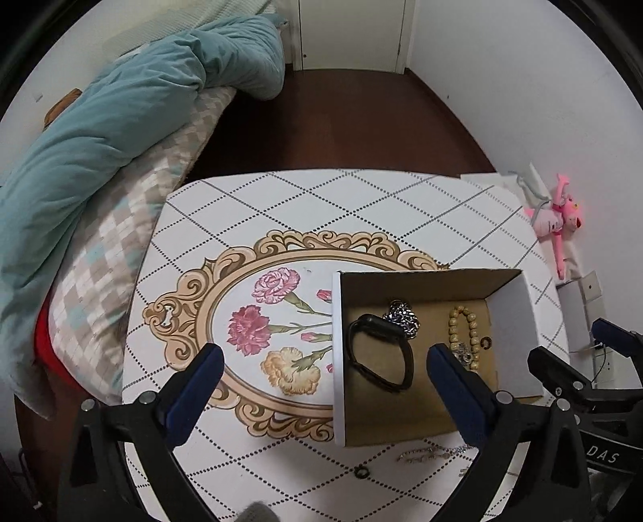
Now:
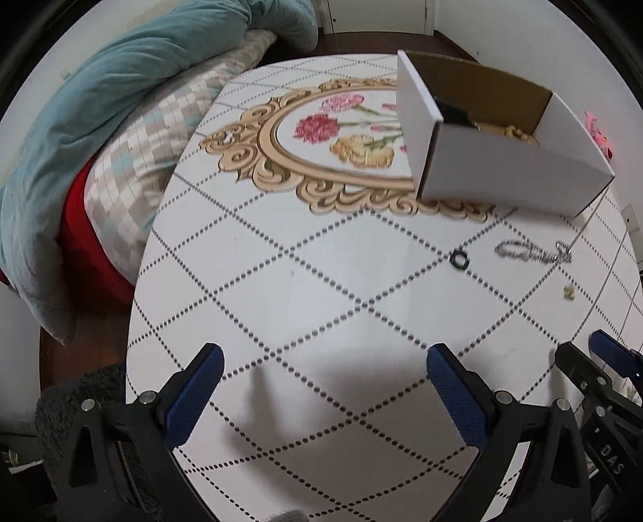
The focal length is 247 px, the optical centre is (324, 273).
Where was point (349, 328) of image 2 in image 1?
[282, 508]
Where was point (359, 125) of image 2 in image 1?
[289, 331]
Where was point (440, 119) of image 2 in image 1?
[342, 444]
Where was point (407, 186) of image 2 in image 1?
[327, 414]
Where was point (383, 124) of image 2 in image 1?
[314, 330]
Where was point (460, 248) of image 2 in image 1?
[365, 463]
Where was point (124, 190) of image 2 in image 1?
[87, 350]
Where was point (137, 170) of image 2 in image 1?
[92, 326]
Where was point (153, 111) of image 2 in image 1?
[94, 241]
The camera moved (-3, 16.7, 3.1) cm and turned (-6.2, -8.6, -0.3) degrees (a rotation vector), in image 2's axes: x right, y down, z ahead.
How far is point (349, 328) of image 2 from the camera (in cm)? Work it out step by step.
In image 1: (282, 508)
Lens distortion: too large to triangulate
Depth by eye ≈ 14.1 cm
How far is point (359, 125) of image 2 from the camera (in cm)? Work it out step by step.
In image 1: (289, 331)
Lens distortion: too large to triangulate
Depth by eye ≈ 19.8 cm
